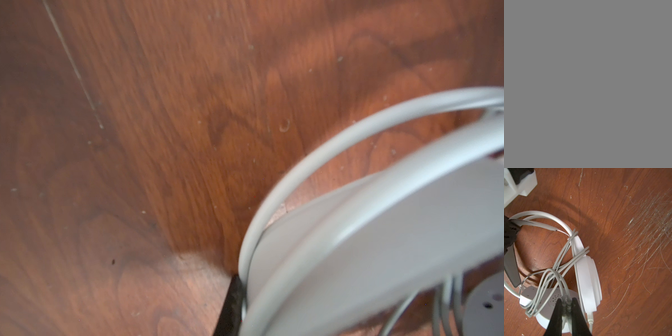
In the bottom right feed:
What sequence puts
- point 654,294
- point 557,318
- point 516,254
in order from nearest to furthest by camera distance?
1. point 557,318
2. point 516,254
3. point 654,294

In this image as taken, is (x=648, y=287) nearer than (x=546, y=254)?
No

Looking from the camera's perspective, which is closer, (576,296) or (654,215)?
(576,296)

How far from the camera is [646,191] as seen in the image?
230mm

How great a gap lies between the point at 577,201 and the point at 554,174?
68 mm

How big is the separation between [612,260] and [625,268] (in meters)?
0.040

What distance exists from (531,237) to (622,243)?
8.33 inches

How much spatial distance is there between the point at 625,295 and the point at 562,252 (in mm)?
201

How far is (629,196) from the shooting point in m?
0.224

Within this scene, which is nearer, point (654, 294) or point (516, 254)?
point (516, 254)

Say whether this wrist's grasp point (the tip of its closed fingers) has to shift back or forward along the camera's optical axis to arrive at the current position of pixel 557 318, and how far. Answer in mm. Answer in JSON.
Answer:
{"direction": "back", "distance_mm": 28}

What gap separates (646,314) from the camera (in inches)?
12.17

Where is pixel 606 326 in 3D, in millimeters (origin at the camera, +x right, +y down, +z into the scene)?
(49, 200, 294)

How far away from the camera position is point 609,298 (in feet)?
0.900

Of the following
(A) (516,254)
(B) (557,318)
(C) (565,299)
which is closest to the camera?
(B) (557,318)

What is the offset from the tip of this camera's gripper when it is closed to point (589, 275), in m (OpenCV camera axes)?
(0.023, -0.016, 0.055)

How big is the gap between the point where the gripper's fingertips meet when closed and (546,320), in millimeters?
82

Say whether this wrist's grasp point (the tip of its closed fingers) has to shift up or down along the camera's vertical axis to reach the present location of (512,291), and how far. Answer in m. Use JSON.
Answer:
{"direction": "down", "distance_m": 0.030}

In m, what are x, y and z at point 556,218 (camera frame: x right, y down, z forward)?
(-0.058, -0.057, 0.164)

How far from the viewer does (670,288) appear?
0.303 meters

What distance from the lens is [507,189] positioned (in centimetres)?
8.5

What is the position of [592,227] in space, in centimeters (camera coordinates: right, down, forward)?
(0.8, -5.3, 22.0)

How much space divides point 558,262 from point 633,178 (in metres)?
0.231

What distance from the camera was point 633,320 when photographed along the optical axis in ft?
1.005

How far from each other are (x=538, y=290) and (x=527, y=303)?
0.117ft

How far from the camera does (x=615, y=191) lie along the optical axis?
0.704ft

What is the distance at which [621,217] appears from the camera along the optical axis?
0.231 metres
